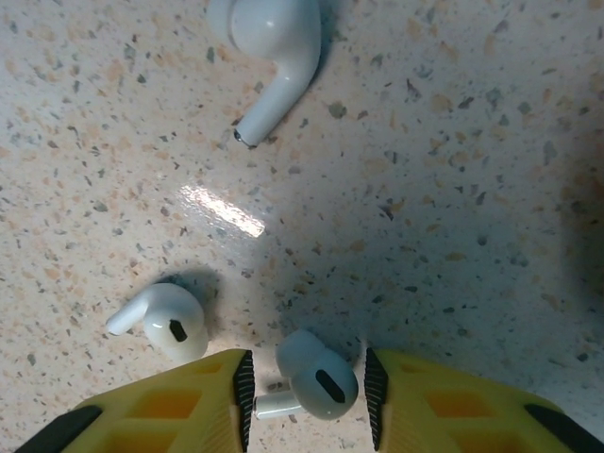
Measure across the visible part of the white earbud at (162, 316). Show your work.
True size ≈ 2.4 cm
Opposite edges: (129, 302), (206, 336)
Apparent size = sqrt((206 - 129)^2 + (336 - 302)^2) = 84 px
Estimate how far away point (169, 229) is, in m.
0.098
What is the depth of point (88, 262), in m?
0.110
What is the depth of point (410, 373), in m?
0.075
